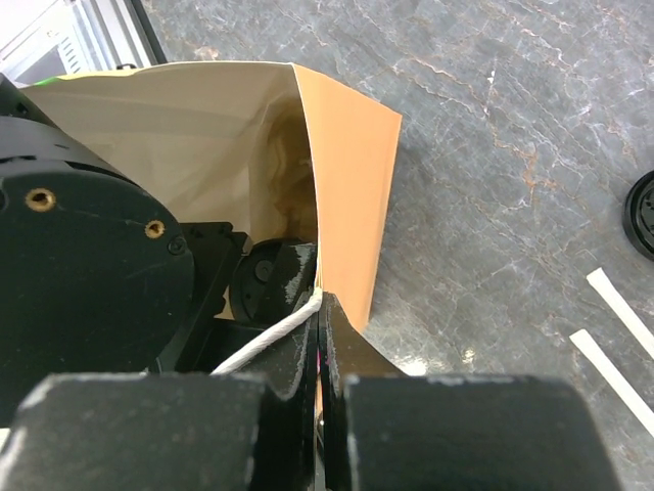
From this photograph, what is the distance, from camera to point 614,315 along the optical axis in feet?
1.175

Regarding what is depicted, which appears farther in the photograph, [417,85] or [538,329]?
[417,85]

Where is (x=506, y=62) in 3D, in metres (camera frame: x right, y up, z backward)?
(0.181, 0.183, -0.396)

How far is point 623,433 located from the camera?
1.157 ft

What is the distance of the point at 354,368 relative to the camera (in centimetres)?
8.0

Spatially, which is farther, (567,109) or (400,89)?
(400,89)

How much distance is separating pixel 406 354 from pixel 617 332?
0.192 metres

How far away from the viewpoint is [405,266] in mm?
418

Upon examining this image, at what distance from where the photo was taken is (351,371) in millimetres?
78

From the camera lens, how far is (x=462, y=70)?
409mm

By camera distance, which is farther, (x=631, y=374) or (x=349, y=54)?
(x=349, y=54)

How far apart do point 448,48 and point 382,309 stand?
11.07 inches

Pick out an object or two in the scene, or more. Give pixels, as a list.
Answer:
- paper bag [353, 194]
- white cord handle [268, 340]

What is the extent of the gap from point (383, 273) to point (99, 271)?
0.344m

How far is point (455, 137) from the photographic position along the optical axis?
1.338 ft

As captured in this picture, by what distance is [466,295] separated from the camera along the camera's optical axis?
398 millimetres

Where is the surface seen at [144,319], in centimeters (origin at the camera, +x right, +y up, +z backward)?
(-5.4, -2.2, -11.9)

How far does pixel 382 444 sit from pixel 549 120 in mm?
432
